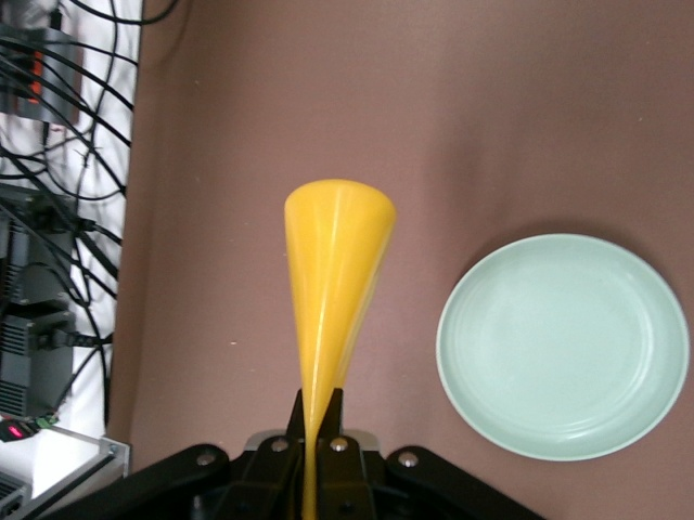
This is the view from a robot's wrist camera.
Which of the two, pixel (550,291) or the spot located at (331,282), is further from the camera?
pixel (550,291)
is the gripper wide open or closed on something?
closed on something yellow
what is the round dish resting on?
the round dish is resting on a brown surface.
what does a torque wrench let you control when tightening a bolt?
how much twisting force you apply
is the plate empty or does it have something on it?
the plate is empty.
